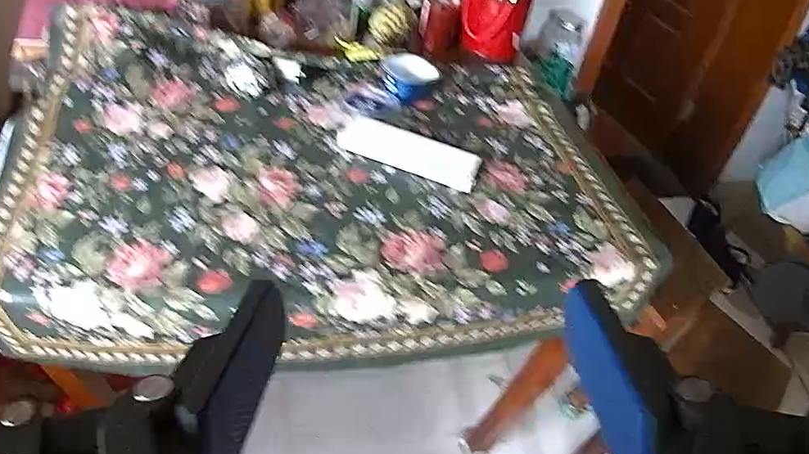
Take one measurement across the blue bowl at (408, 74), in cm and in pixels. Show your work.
Real span ≈ 7.2 cm
Edges: (387, 57), (428, 93)
Span in the image = sqrt((428 - 387)^2 + (93 - 57)^2) = 55 px
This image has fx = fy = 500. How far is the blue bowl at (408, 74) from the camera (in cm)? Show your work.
Depth = focal length * real span / span in the image = 500 * 7.2 / 55 = 65.5 cm
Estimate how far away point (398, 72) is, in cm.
64.2
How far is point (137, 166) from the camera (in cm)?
45.6
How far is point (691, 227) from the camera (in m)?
1.547
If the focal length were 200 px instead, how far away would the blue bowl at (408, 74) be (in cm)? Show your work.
Depth = focal length * real span / span in the image = 200 * 7.2 / 55 = 26.2 cm
